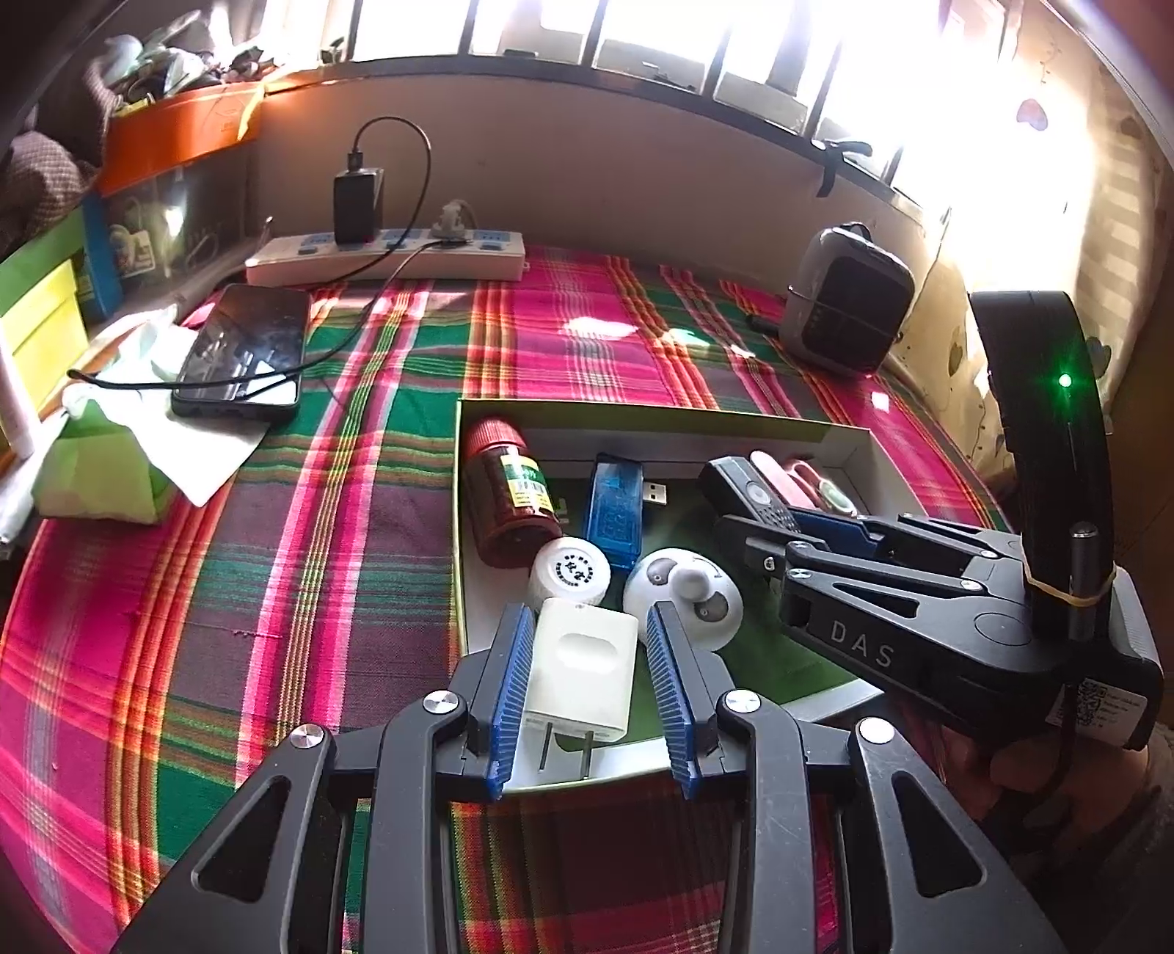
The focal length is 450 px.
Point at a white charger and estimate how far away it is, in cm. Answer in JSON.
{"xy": [585, 647], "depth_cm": 13.2}
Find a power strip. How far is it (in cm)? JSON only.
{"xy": [495, 256], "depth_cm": 32.9}
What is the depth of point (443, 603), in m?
0.154
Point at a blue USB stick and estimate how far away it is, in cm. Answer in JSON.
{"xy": [613, 525], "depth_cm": 17.4}
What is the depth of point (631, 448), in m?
0.211
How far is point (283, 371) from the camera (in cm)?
19.9
